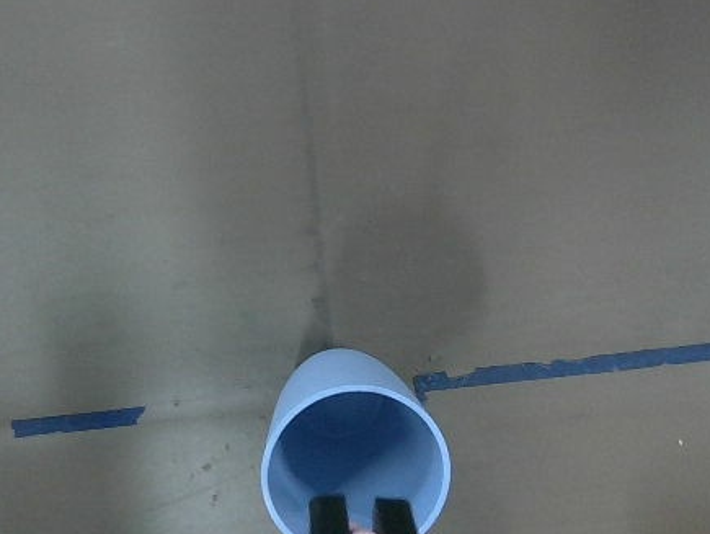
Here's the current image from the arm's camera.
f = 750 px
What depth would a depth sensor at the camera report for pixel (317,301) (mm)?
About 407 mm.
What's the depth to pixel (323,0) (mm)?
382 mm from the camera.
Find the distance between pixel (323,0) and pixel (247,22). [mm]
Just about 40 mm.
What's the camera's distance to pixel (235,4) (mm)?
Close to 379 mm.
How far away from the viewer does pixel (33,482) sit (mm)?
412 mm, roughly.
